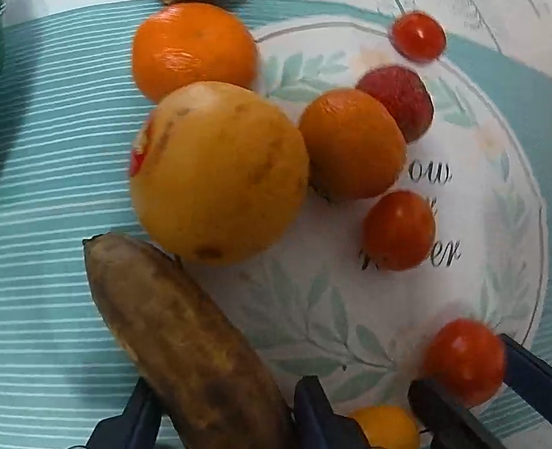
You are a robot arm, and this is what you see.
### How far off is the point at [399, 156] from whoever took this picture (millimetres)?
120

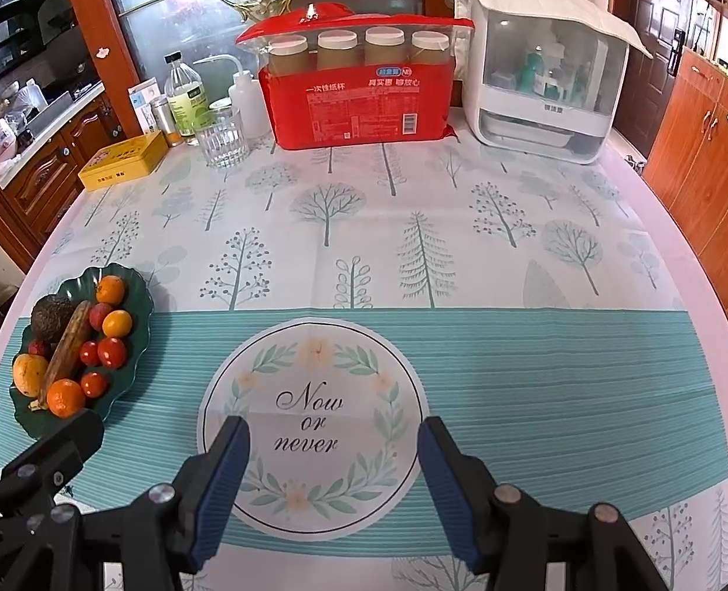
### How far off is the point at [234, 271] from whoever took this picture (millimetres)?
394

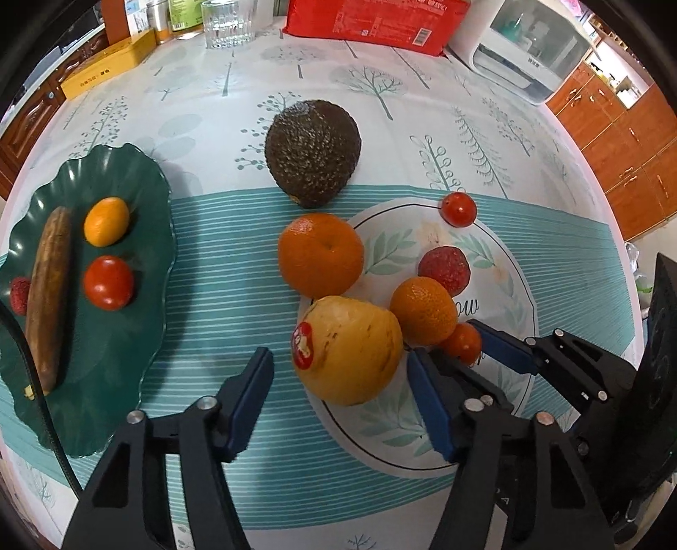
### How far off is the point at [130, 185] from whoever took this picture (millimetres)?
136

